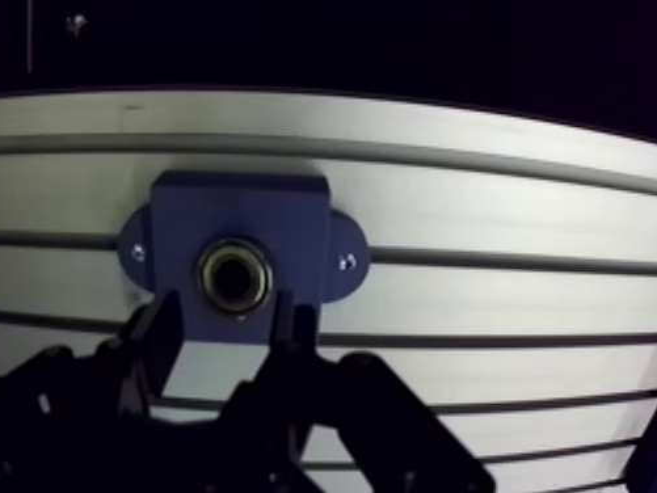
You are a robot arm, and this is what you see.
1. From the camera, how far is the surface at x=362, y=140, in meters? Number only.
0.221
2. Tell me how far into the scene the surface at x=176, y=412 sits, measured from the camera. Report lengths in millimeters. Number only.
276
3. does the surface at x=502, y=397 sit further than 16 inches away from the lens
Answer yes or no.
no
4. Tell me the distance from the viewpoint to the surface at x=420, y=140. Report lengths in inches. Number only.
8.7
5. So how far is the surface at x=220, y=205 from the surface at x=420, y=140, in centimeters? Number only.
9.3
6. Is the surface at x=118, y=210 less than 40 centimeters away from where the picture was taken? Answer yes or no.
yes
